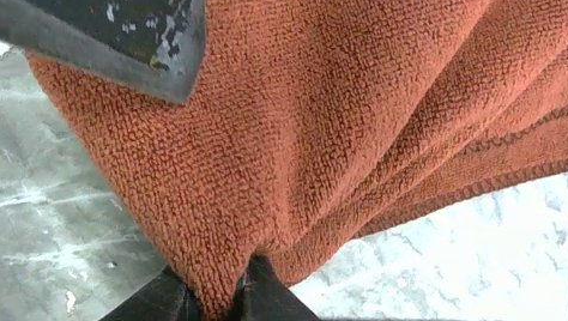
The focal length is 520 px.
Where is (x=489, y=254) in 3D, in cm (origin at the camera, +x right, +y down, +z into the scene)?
(8.3, 3.8, 21.4)

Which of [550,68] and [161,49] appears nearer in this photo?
[161,49]

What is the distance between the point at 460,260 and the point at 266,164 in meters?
0.125

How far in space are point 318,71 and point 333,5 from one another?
1.7 cm

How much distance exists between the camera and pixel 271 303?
0.091 m

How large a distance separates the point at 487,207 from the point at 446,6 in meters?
0.107

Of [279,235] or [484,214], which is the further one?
[484,214]

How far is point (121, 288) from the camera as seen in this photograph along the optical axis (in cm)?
15.1

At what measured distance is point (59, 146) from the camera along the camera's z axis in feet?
0.442

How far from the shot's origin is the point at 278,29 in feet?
0.398

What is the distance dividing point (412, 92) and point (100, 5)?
81mm

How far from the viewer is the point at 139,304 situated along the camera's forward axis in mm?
90

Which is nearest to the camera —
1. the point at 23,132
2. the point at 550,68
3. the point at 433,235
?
the point at 23,132

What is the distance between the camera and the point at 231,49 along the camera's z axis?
4.54 inches

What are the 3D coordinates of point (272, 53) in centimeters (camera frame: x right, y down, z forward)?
(-0.3, -2.4, 12.0)

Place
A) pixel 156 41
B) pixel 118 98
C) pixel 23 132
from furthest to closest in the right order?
pixel 23 132 > pixel 118 98 > pixel 156 41

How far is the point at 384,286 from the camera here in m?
0.194

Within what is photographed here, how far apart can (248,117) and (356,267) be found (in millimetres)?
93

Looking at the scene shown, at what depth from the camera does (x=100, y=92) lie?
0.107 meters

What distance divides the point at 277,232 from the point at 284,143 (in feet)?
0.066

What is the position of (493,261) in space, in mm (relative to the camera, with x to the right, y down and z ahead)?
(85, 41, 216)

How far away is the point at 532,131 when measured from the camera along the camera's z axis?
19.0 centimetres

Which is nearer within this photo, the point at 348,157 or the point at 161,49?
the point at 161,49
